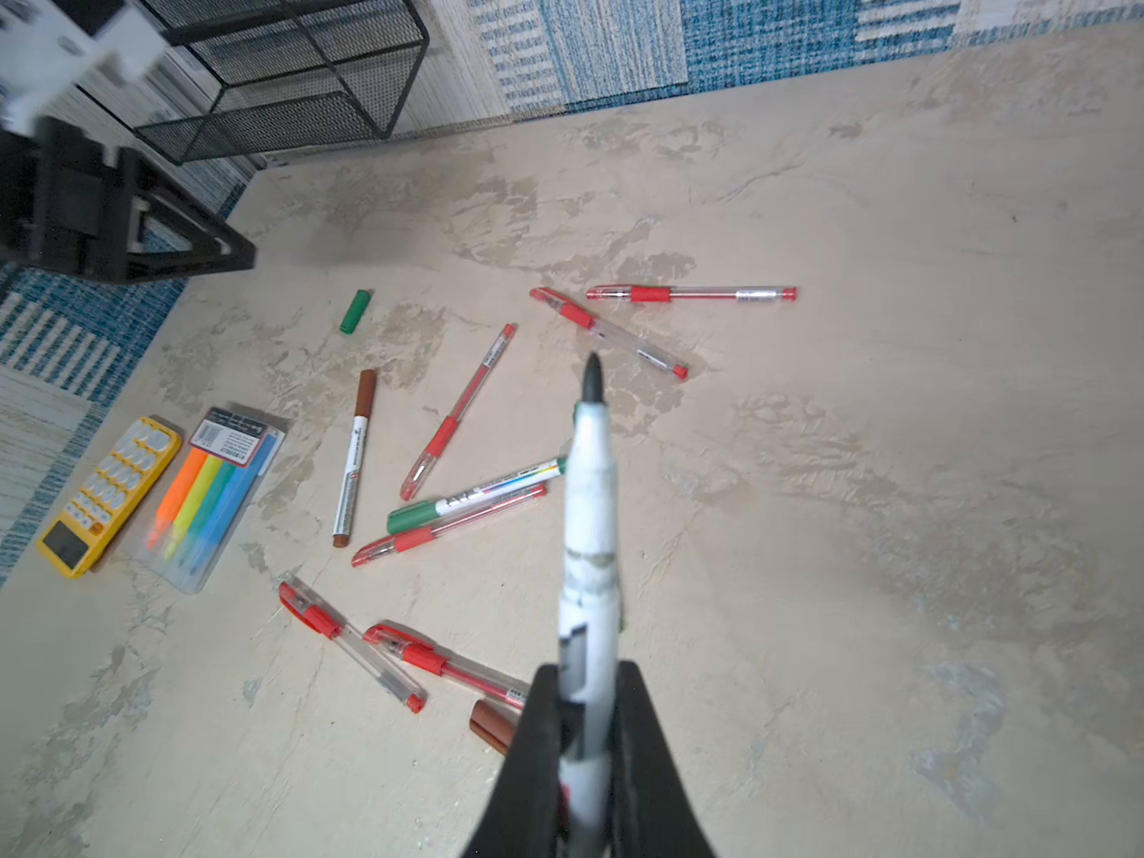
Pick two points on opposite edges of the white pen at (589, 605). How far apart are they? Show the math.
Actual span ≈ 1.0 cm
Endpoints: (560, 604), (620, 607)
Apparent span = √((620 − 560)² + (607 − 604)²) = 60 px
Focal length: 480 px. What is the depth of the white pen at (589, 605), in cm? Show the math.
Distance = focal length × actual span / apparent span = 480 × 1.0 / 60 = 8.0 cm
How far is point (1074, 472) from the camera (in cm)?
24.1
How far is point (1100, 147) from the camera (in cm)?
30.5
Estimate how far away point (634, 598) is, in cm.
28.4
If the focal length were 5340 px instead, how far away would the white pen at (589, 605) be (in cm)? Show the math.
Distance = focal length × actual span / apparent span = 5340 × 1.0 / 60 = 89.0 cm
